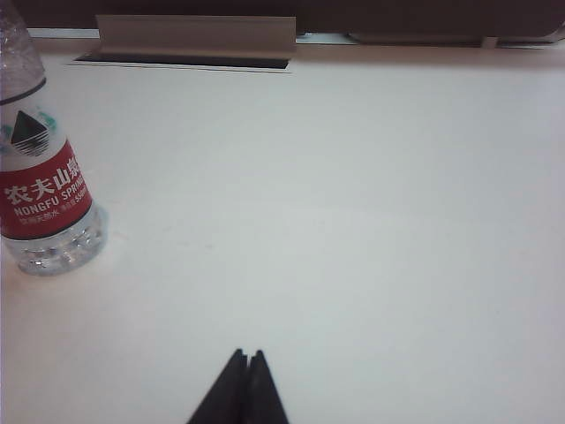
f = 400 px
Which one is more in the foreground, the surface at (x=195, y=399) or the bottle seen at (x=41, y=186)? surface at (x=195, y=399)
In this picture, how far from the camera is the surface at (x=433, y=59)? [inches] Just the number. 25.7
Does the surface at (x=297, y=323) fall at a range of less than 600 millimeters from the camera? yes
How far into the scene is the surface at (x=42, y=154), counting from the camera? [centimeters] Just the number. 24.8
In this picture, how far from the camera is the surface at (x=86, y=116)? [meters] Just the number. 0.512
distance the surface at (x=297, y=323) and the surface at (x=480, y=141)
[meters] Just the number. 0.307
